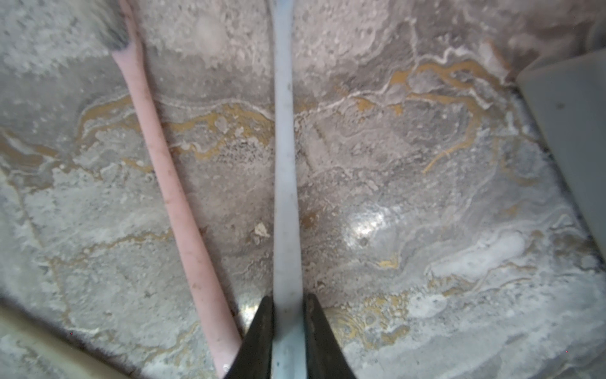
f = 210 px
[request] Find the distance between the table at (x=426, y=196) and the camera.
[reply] around 9.0 centimeters
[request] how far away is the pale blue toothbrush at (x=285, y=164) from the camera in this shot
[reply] around 8.4 centimeters
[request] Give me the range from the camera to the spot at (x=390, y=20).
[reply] around 7.8 centimeters
